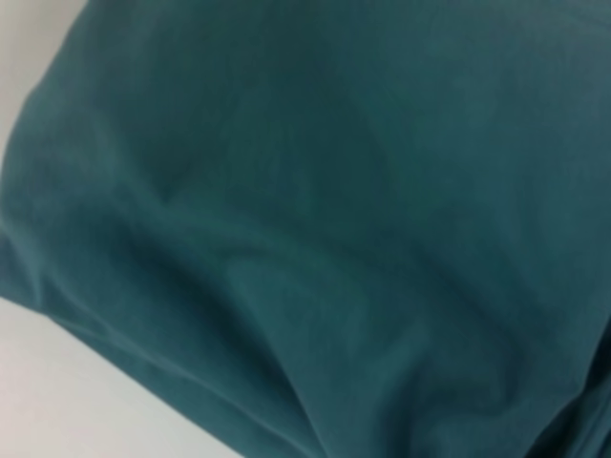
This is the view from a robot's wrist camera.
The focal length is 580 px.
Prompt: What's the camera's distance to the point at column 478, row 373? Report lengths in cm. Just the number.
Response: 19.7

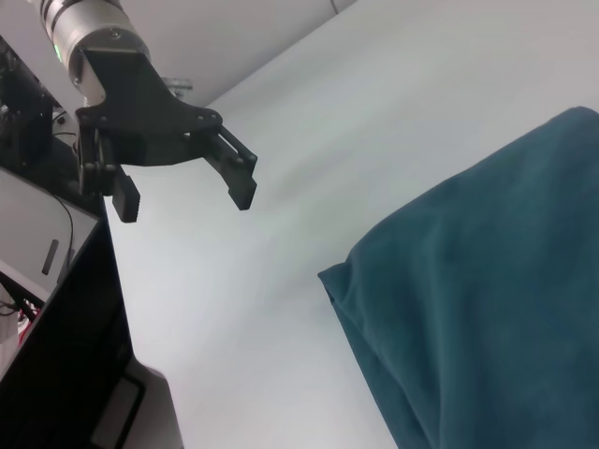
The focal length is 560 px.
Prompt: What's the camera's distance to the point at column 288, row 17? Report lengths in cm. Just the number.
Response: 81.6

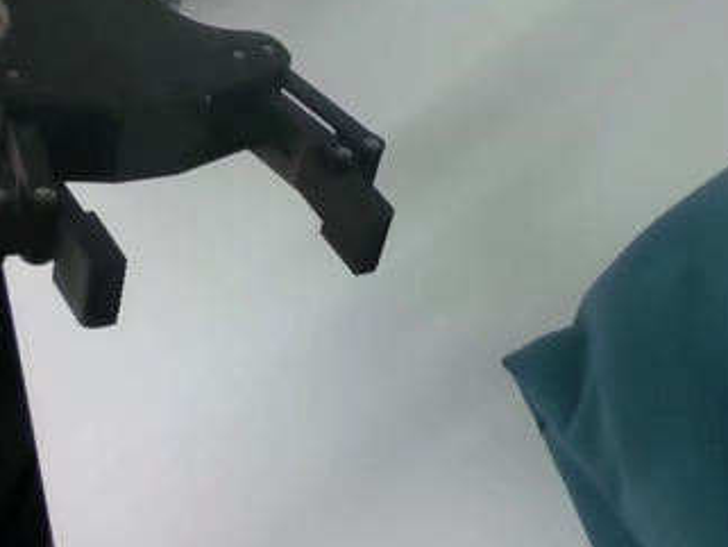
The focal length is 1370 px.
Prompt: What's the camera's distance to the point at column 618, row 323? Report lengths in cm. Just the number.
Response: 41.1

